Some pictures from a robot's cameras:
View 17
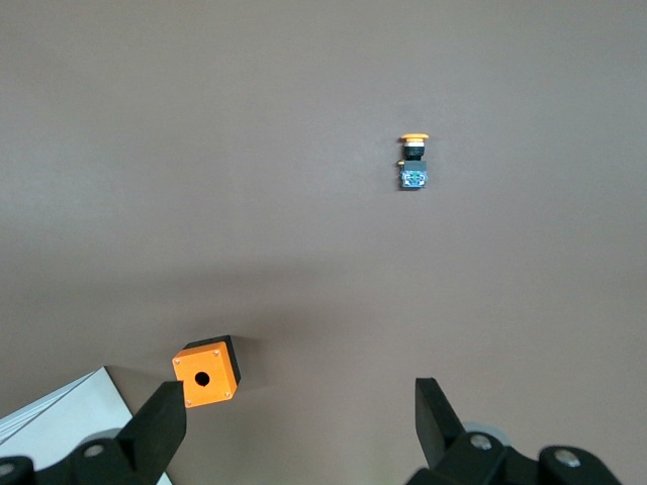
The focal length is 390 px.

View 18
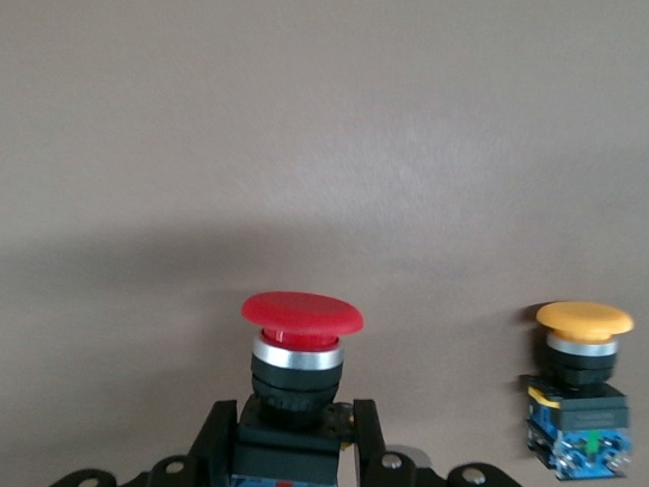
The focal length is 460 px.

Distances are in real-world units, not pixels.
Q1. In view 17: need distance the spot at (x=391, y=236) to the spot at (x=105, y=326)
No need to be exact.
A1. 48 cm

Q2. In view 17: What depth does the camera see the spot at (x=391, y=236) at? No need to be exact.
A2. 60 cm

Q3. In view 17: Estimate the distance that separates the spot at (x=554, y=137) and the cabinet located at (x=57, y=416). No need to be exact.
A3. 79 cm

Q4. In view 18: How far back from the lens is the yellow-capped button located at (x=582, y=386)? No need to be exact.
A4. 21 cm

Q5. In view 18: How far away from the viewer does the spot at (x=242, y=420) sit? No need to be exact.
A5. 14 cm

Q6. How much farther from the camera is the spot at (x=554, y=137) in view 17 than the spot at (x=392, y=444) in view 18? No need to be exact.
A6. 35 cm

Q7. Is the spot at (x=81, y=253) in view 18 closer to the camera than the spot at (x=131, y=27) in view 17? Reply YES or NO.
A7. YES

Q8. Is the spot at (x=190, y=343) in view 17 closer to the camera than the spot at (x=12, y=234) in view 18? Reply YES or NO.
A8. NO

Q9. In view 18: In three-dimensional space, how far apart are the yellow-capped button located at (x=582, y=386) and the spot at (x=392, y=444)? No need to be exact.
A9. 9 cm

